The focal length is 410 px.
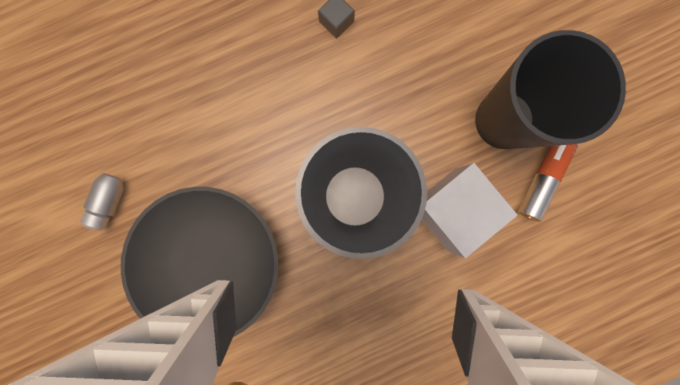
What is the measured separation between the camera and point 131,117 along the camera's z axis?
1.070 feet

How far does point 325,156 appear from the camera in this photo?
250 mm

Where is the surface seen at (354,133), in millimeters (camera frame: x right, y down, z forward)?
(8, -33, 228)

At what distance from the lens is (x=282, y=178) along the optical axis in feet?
1.06

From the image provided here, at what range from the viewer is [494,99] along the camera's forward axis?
26.9cm

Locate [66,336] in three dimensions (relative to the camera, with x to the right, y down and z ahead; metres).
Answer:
(-0.216, 0.114, 0.320)

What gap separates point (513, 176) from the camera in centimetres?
32.4

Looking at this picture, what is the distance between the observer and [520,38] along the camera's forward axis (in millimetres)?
328

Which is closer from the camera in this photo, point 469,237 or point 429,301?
point 469,237

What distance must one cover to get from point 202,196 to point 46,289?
0.15m

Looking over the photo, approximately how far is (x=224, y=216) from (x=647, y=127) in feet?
1.13

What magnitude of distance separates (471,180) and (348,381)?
182 mm

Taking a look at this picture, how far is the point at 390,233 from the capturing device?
0.25m

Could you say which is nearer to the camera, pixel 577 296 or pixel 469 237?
pixel 469 237

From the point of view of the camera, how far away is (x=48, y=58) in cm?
32.8

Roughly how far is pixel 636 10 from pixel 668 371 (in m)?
0.29

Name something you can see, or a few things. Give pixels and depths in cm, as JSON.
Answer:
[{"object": "block", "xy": [336, 16], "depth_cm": 30.8}, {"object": "cube", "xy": [465, 210], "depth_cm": 27.7}, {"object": "plug", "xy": [102, 201], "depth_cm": 30.4}, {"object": "bowl", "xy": [200, 253], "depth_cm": 31.8}, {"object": "battery", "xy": [547, 181], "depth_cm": 30.6}, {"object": "cup", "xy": [361, 192], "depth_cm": 32.0}]
